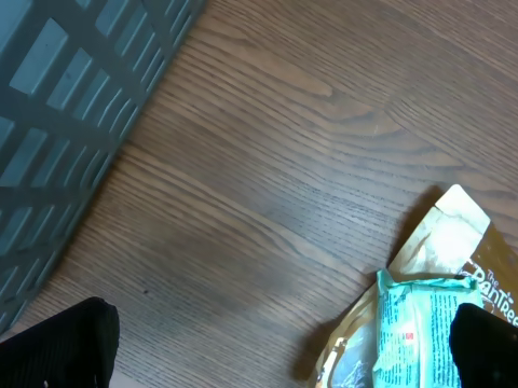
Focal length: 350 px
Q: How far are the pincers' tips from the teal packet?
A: approximately 18.9 cm
